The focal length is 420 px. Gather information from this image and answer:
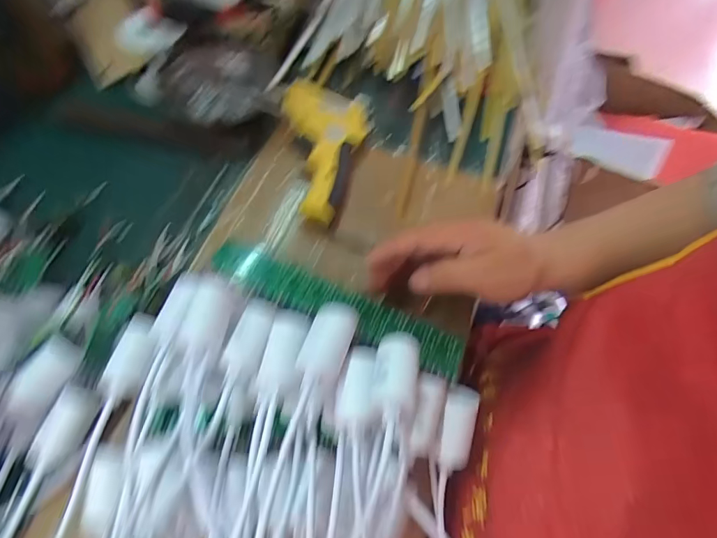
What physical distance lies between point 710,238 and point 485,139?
0.904 ft

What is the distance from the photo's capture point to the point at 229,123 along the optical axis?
0.434m

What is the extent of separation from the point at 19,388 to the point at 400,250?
0.276 m

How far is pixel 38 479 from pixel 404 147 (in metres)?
0.440

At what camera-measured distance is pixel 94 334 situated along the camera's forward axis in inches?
11.92

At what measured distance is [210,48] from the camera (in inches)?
19.57

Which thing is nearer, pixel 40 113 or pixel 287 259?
pixel 287 259

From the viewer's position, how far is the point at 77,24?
19.99 inches

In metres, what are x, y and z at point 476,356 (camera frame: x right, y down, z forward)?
(0.111, 0.083, 0.395)

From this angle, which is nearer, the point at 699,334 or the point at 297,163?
the point at 699,334

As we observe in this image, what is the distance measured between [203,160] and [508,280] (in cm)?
38.2

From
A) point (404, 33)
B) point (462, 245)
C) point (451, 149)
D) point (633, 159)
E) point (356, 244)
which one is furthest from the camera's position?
point (633, 159)

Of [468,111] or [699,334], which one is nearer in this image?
[699,334]

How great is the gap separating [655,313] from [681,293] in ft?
0.060

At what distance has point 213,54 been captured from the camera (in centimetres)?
50.1

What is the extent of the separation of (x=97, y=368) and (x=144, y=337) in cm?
4.1

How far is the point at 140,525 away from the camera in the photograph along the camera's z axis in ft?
0.854

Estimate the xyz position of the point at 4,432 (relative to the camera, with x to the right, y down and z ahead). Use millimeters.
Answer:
(-235, 109, 277)

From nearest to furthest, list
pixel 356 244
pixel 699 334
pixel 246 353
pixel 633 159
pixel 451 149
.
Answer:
pixel 699 334 < pixel 246 353 < pixel 356 244 < pixel 451 149 < pixel 633 159

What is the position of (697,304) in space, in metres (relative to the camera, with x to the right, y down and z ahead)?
(0.190, 0.020, 0.233)

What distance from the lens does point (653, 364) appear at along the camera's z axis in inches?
9.35

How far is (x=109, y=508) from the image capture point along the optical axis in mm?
274

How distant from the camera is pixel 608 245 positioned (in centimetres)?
33.0
